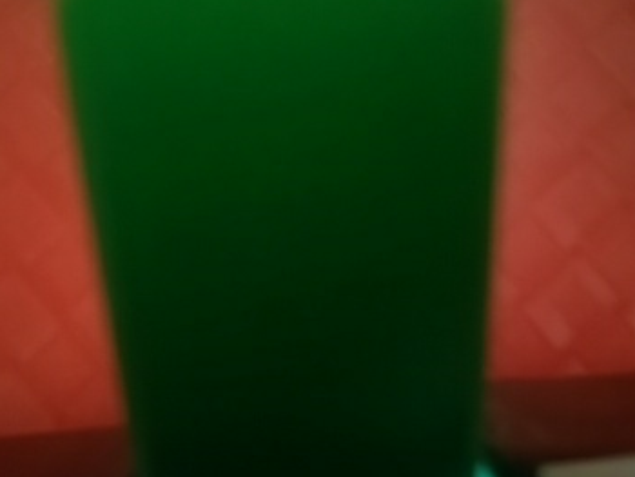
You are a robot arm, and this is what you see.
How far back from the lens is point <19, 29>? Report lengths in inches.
2.9 inches
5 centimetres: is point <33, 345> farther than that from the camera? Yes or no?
yes
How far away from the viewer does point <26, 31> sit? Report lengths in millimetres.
74 millimetres
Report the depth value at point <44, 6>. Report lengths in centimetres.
7.4 centimetres
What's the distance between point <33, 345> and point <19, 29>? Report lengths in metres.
0.040 metres
